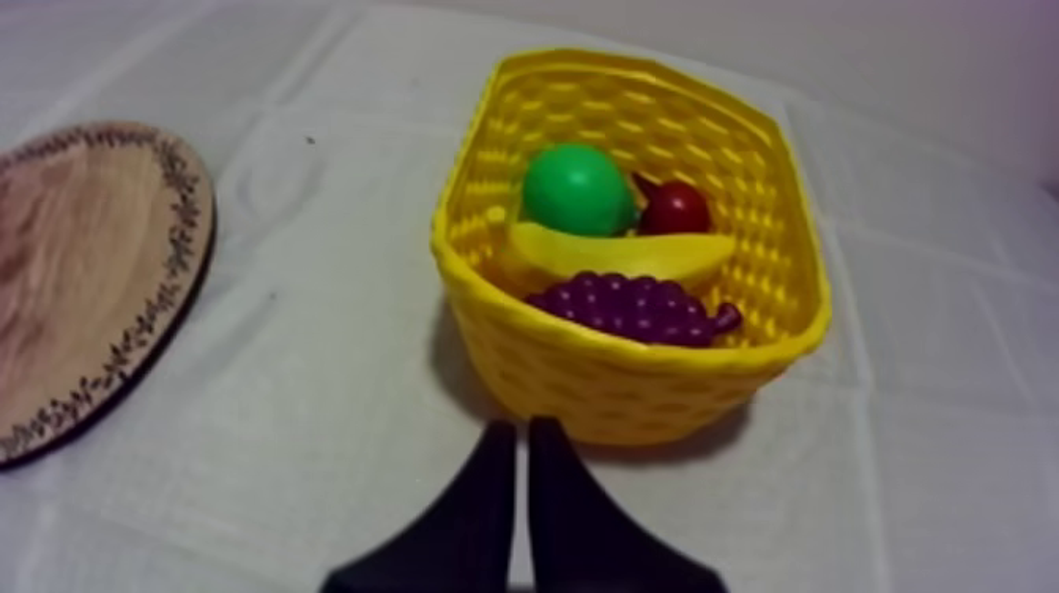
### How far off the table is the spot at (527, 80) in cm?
9.0 centimeters

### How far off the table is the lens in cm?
28.2 centimeters

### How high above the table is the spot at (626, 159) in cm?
3.5 centimeters

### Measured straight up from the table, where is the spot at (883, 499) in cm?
0.0 centimeters

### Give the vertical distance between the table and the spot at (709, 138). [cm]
7.0 centimeters

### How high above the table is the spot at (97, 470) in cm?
0.0 centimeters

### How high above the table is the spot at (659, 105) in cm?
7.9 centimeters

